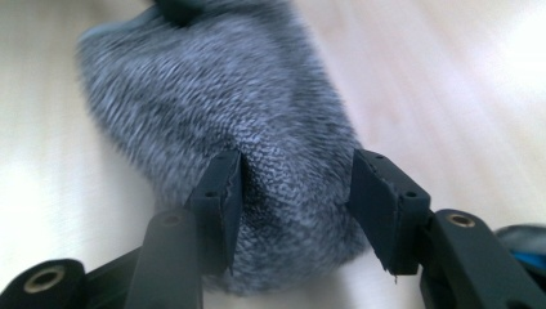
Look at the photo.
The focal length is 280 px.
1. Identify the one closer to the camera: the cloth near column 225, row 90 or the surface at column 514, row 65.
Looks like the cloth near column 225, row 90.
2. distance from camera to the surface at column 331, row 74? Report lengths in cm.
Approximately 16.8 centimeters.
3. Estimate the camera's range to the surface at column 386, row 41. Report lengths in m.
0.184 meters.
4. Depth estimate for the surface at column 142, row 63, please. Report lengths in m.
I'd estimate 0.098 meters.
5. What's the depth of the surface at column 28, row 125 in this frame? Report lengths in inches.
5.4 inches from the camera.
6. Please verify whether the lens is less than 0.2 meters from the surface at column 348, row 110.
yes
